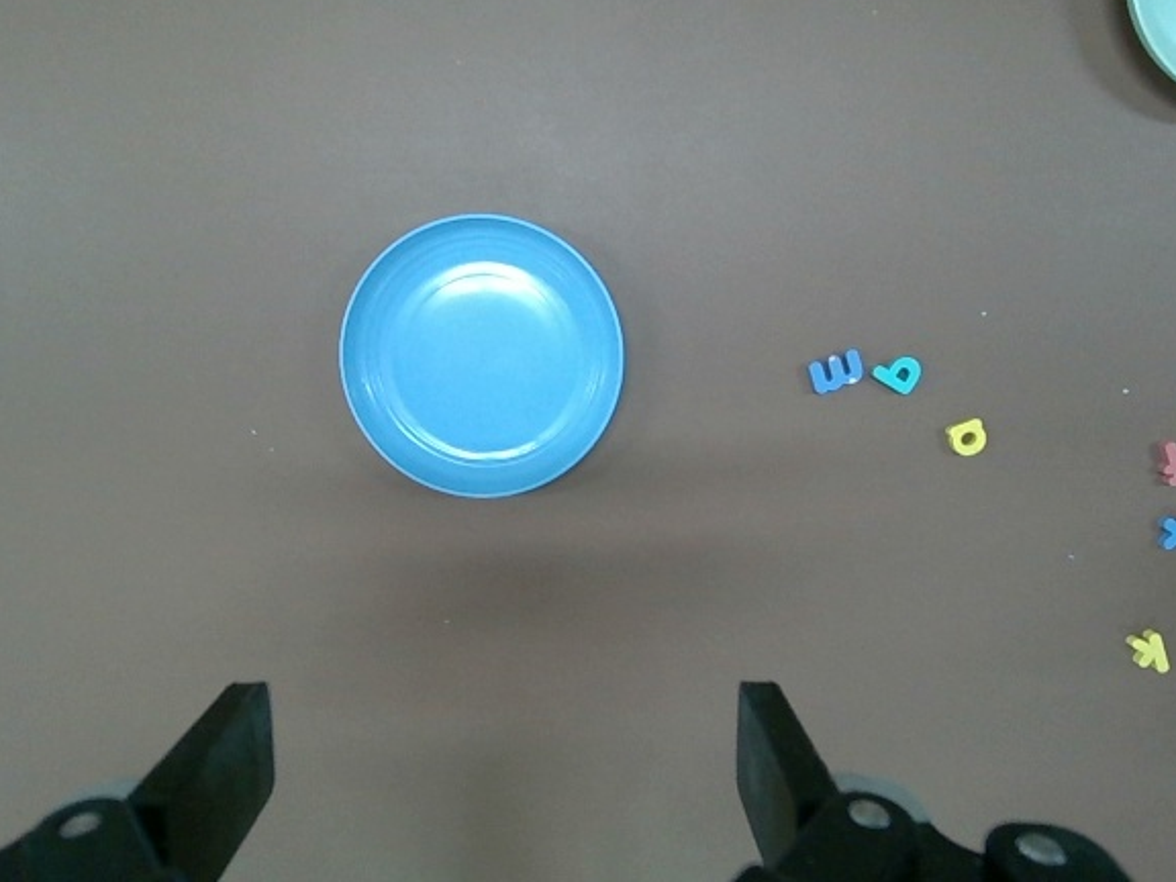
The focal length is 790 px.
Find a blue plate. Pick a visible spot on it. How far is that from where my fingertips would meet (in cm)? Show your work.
Where the fingertips would meet: pixel (507, 700), depth ≈ 16.4 cm
Blue plate: pixel (480, 325), depth ≈ 56.2 cm
Ahead = object depth - fingertip depth = 56.2 - 16.4 = 39.8 cm
Right of the fingertips ≈ -4.4 cm
Down from the fingertips ≈ -11.6 cm
Straight-line distance = √(ahead² + right² + down²) = √(39.8² + (-4.4)² + (-11.6)²) = 41.7 cm
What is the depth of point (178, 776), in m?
0.116
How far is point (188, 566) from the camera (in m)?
0.598
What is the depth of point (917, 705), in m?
0.606
